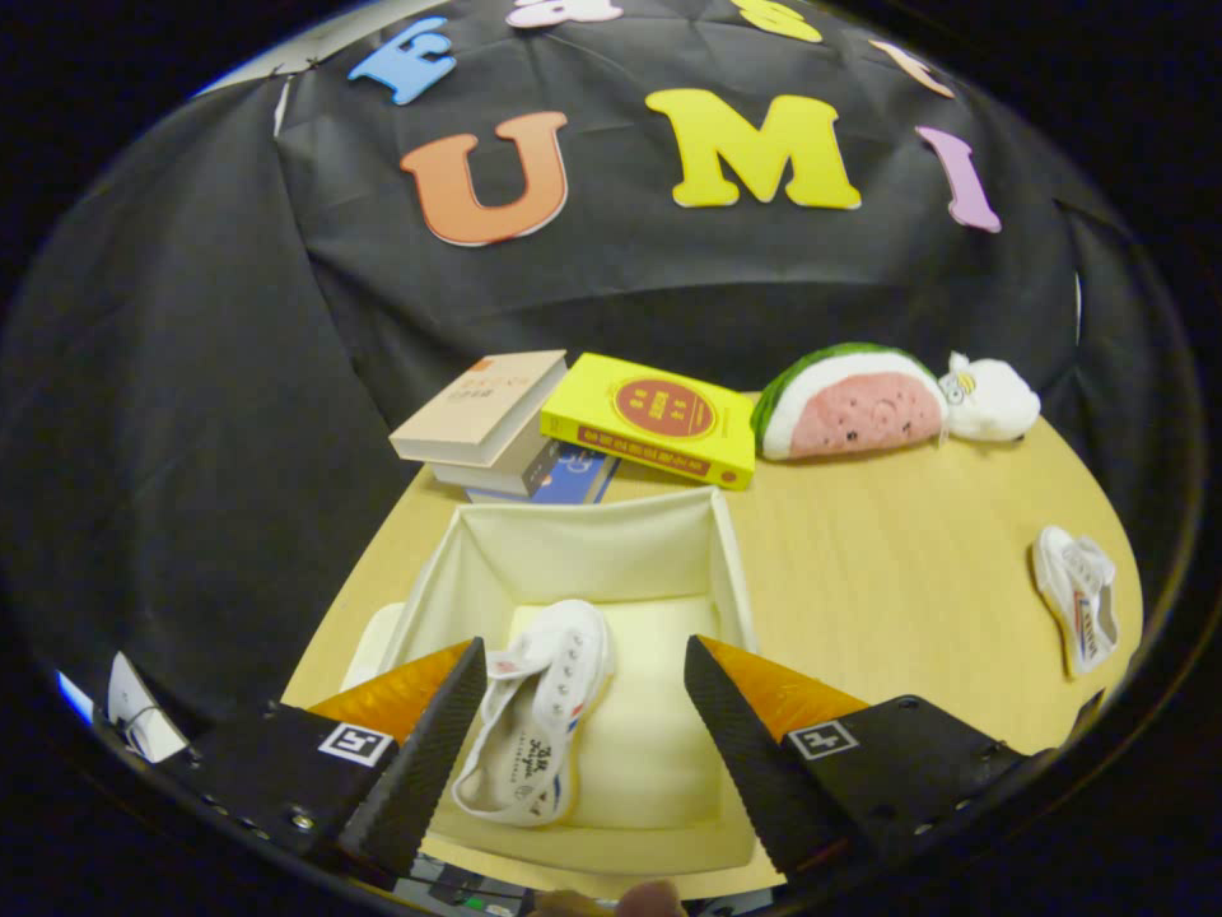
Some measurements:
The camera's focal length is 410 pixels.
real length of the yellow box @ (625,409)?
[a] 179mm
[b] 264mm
[b]

